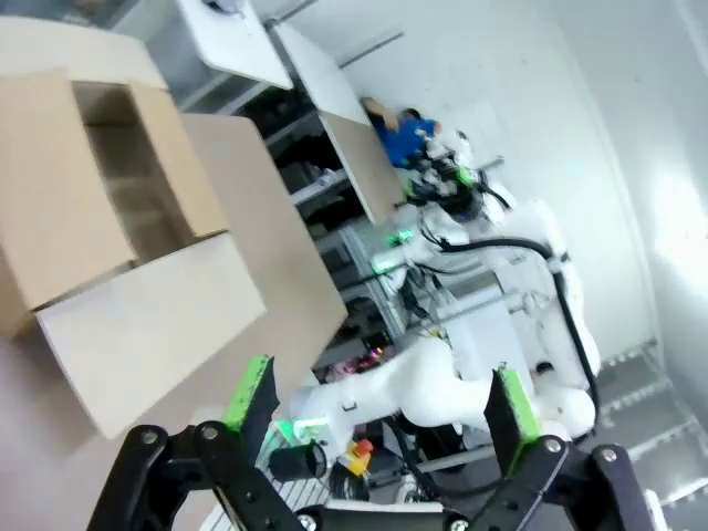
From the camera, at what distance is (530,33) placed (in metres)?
2.583

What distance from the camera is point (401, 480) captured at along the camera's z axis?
1.067 meters

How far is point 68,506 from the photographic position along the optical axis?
0.284 meters

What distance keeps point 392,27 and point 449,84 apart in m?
0.681

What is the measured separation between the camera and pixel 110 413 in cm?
30.4

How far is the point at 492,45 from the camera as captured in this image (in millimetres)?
2705

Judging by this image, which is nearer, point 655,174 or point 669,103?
point 669,103

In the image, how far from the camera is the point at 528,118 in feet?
9.193

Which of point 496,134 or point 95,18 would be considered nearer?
point 95,18

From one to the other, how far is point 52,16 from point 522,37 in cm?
316.7

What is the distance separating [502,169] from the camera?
2983 millimetres

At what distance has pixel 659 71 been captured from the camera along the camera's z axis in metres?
1.513

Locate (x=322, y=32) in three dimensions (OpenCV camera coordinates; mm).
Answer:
(-229, -1723, 2548)

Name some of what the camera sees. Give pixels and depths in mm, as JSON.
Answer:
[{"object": "box", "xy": [111, 220], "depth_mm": 344}]

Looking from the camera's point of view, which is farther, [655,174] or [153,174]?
[655,174]

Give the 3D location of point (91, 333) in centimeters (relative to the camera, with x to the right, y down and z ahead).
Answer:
(-24.6, 5.8, 31.7)

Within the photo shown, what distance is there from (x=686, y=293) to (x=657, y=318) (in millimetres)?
765

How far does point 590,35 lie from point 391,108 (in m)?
1.689
